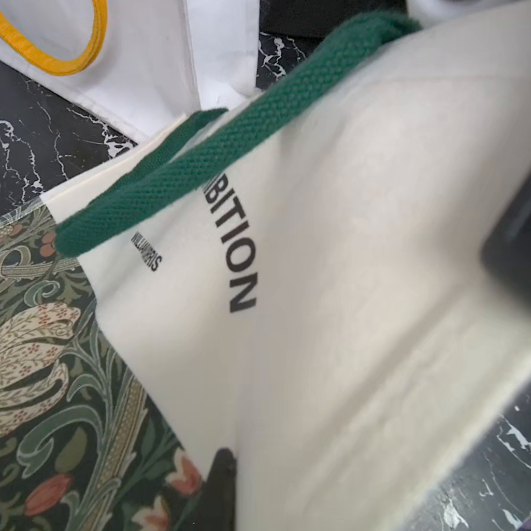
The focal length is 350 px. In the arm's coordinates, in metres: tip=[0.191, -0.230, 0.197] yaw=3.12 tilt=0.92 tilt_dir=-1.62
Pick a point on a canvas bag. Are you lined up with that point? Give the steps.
Canvas bag: at (147, 54)
Going straight down, the gripper lands at: (242, 468)
Gap right in the picture ≈ -0.078 m
Gap up in the picture ≈ 0.299 m
Picture right, in the arm's axes = (cos(yaw), sin(yaw)) = (cos(3.12), sin(3.12)) = (-1.000, 0.022)
Picture up, in the arm's axes = (-sin(yaw), cos(yaw)) = (-0.022, -1.000)
Move = gap right × picture right + gap up × picture up = -0.078 × (-1.000, 0.022) + 0.299 × (-0.022, -1.000) = (0.071, -0.301) m
Goal = tip + move = (0.191, -0.230) + (0.071, -0.301) = (0.262, -0.531) m
Length of the move = √(0.071² + (-0.301)²) = 0.309 m
Lined up (within 0.02 m)? 0.309 ≥ 0.02, so no
